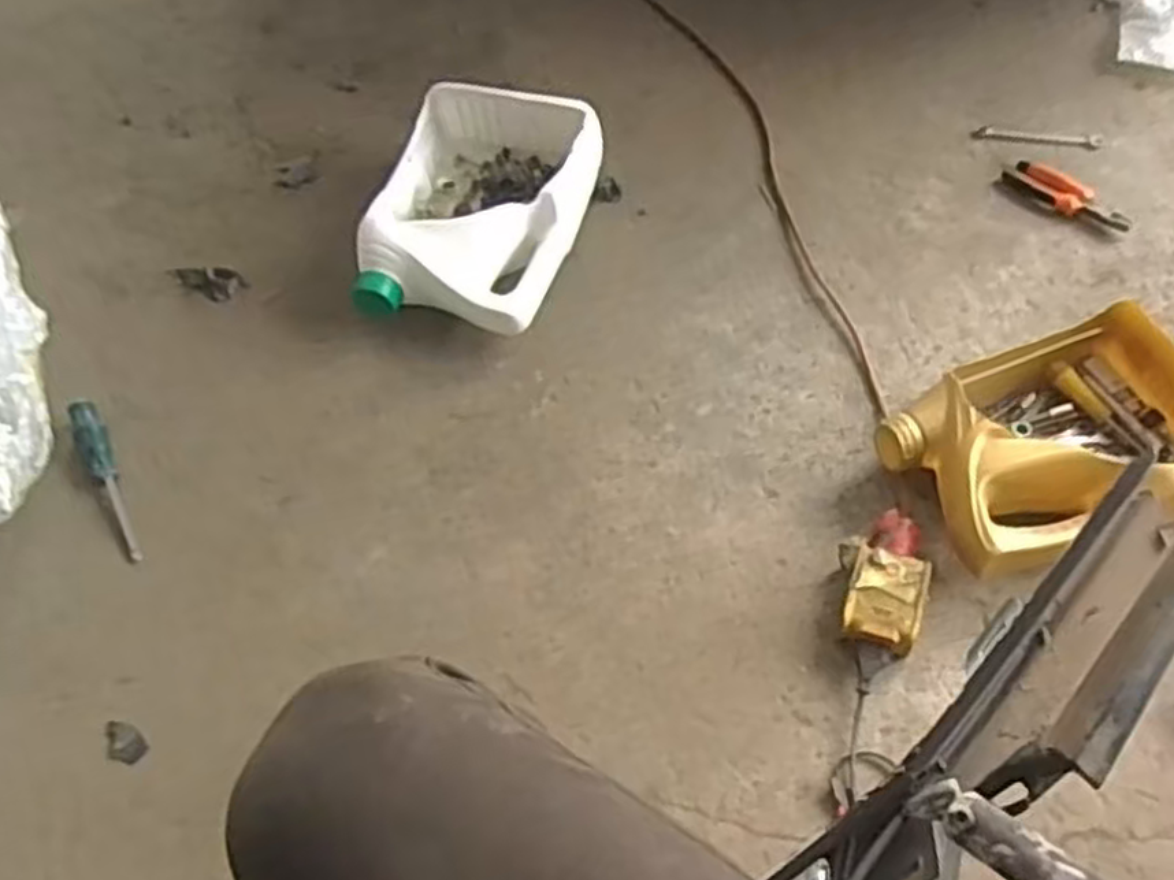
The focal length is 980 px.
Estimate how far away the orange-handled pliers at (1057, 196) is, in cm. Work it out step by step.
Opposite edges: (1004, 167), (1129, 231)
Real size across the view ≈ 16.4 cm
Size in the image = sqrt((1129 - 1004)^2 + (231 - 167)^2) = 140 px
Distance from the camera = focal length * real size / size in the image = 980 * 16.4 / 140 = 114.8 cm
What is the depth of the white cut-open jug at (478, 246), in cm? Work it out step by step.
Opposite edges: (526, 91), (480, 329)
Real size across the view ≈ 26.9 cm
Size in the image = sqrt((526 - 480)^2 + (329 - 91)^2) = 242 px
Distance from the camera = focal length * real size / size in the image = 980 * 26.9 / 242 = 108.9 cm
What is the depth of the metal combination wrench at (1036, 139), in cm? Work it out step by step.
Opposite edges: (970, 132), (1103, 144)
Real size across the view ≈ 16.4 cm
Size in the image = sqrt((1103 - 970)^2 + (144 - 132)^2) = 134 px
Distance from the camera = focal length * real size / size in the image = 980 * 16.4 / 134 = 119.9 cm
